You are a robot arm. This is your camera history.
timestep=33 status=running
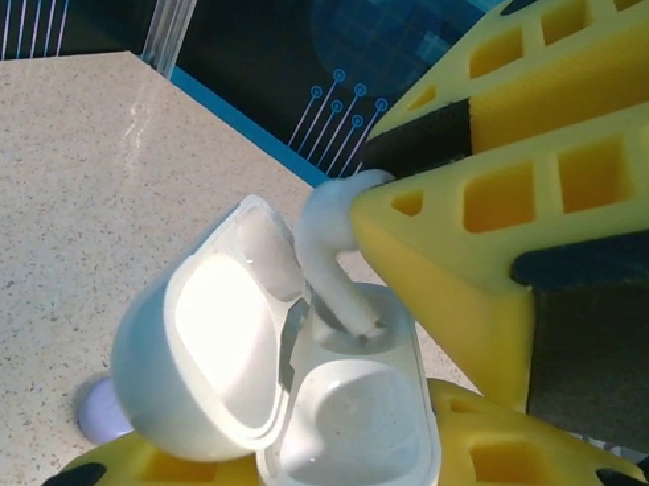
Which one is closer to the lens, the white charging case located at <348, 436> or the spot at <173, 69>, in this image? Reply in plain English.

The white charging case located at <348, 436> is closest.

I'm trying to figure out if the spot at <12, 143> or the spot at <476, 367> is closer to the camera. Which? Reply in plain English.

I'd say the spot at <476, 367>.

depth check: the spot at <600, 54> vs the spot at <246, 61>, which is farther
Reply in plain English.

That's the spot at <246, 61>.

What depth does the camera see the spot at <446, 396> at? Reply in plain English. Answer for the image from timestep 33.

Roughly 81 mm.

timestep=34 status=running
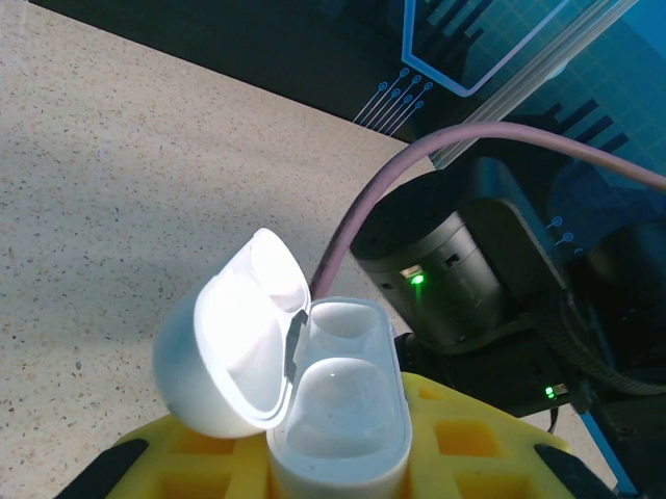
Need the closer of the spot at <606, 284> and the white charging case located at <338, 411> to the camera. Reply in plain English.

I'd say the white charging case located at <338, 411>.

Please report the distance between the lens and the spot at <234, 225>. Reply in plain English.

Close to 430 mm.

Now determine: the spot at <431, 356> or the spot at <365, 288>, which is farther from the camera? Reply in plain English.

That would be the spot at <365, 288>.

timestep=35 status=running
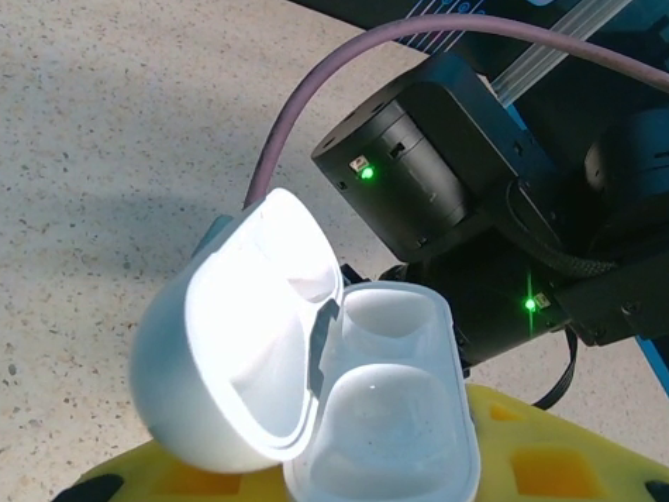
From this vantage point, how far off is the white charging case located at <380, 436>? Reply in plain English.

About 68 mm.

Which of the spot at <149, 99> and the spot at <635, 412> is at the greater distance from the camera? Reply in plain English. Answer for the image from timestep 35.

The more distant is the spot at <635, 412>.

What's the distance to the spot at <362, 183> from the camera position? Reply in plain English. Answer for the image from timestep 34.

654 mm or so.

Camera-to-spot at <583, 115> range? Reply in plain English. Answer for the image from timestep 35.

The depth is 835 mm.

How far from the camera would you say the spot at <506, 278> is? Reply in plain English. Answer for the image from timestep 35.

Somewhere near 213 mm.

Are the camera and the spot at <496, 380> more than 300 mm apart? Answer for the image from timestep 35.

Yes

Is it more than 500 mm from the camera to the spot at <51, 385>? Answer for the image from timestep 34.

No

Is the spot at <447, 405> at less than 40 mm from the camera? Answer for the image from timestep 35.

No

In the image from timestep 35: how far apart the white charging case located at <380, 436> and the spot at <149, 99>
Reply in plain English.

Somewhere around 412 mm.

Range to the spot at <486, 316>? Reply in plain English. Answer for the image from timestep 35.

About 222 mm from the camera.

